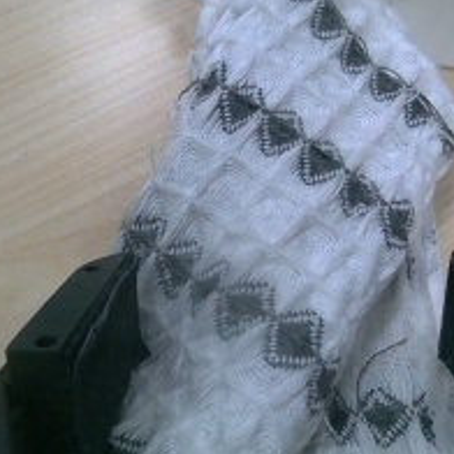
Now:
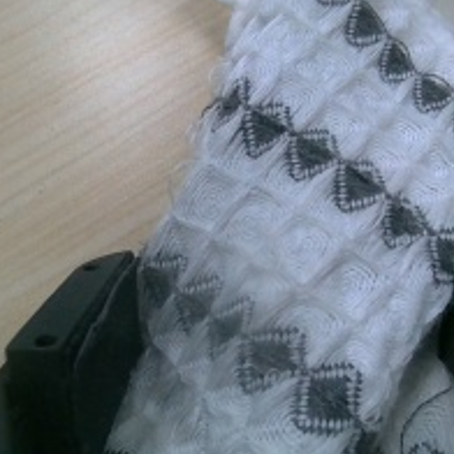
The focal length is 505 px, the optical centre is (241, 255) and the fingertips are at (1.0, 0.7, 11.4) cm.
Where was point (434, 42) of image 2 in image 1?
[388, 40]
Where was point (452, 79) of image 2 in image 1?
[403, 73]
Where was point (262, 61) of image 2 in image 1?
[238, 47]
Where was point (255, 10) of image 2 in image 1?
[229, 4]
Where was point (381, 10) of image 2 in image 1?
[342, 8]
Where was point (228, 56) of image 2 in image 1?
[202, 45]
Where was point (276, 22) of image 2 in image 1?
[250, 13]
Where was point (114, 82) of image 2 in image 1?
[101, 59]
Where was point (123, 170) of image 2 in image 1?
[103, 138]
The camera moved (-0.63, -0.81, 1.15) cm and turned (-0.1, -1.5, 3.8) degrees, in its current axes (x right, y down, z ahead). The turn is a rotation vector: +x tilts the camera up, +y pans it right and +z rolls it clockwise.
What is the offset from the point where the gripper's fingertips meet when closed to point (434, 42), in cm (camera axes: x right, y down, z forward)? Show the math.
Match in image 1: (388, 40)
Lens distortion: small
Without the rotation = (388, 40) rotated by (0.1, 1.5, -3.8) degrees = (388, 28)
Parallax in x = 388 − 434 = -46 px
Pixels from centre = 388 − 241 = 147 px
Depth = (focal length × move right − pixels from centre × move ahead) / parallax = (505 × (-0.63) − 147 × 1.15) / (-46) = (-318.15 − 169.05) / (-46) = -487.2 / (-46) = 10.6 cm
Right of the camera = (x − centre x) × depth / focal length = (434 − 241) × 10.6 / 505 = 4.1 cm
Down from the camera = (y − centre y) × depth / focal length = (42 − 255) × 10.6 / 505 = -4.5 cm
Offset = (right, down, depth) − fingertips = (4.1, -4.5, 10.6) − (1.0, 0.7, 11.4) = (3.1, -5.2, -0.8) cm
Would the fingertips close on that exact spot? no
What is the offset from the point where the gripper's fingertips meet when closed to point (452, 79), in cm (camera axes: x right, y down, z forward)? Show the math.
Match in image 1: (403, 73)
Lens distortion: small
Without the rotation = (403, 73) rotated by (0.1, 1.5, -3.8) degrees = (405, 60)
Parallax in x = 405 − 452 = -47 px
Pixels from centre = 405 − 241 = 164 px
Depth = (focal length × move right − pixels from centre × move ahead) / parallax = (505 × (-0.63) − 164 × 1.15) / (-47) = (-318.15 − 188.6) / (-47) = -506.75 / (-47) = 10.8 cm
Right of the camera = (x − centre x) × depth / focal length = (452 − 241) × 10.8 / 505 = 4.5 cm
Down from the camera = (y − centre y) × depth / focal length = (79 − 255) × 10.8 / 505 = -3.8 cm
Offset = (right, down, depth) − fingertips = (4.5, -3.8, 10.8) − (1.0, 0.7, 11.4) = (3.5, -4.5, -0.6) cm
Would the fingertips close on that exact spot? no
